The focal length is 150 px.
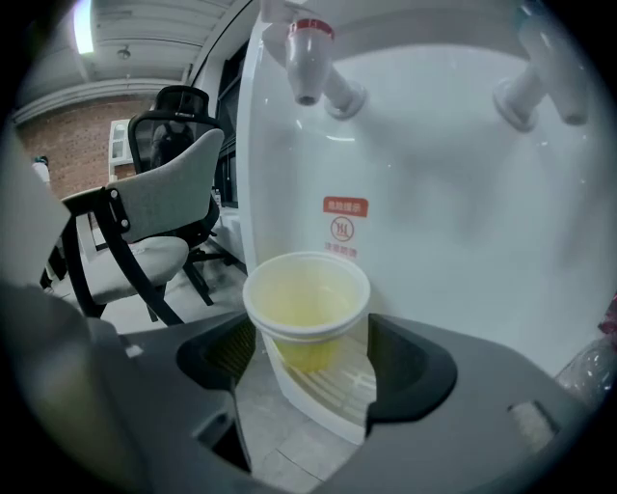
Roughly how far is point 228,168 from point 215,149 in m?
1.640

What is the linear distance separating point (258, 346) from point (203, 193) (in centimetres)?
61.2

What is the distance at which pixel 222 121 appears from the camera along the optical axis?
1.358 m

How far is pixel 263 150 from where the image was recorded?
0.105 m

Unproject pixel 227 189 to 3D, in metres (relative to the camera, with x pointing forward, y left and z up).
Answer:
(1.744, 1.136, 0.739)

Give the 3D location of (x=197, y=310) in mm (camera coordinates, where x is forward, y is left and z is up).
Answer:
(720, 706, -411)

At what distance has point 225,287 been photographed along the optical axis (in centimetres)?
89.4

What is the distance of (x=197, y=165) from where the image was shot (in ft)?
0.899

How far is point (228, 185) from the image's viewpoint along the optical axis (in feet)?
5.612

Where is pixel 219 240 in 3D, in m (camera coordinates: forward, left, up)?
(1.222, 0.852, 0.031)

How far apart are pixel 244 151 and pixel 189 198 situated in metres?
0.310

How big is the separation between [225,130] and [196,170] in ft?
6.299

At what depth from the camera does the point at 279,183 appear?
122 mm

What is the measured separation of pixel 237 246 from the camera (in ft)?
3.311

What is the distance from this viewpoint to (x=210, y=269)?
3.583 feet

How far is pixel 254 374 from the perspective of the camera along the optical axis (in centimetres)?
44.4
